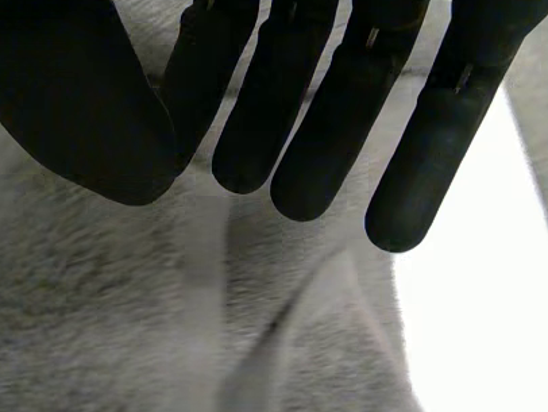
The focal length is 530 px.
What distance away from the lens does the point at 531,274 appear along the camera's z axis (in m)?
0.464

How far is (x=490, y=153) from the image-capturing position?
496 millimetres

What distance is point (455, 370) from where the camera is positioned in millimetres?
301

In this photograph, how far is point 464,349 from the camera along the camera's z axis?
31.8cm

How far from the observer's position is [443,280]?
328 millimetres

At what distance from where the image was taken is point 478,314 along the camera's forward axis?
1.148 feet

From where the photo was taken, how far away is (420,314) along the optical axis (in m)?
0.292

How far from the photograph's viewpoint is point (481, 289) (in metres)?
0.367
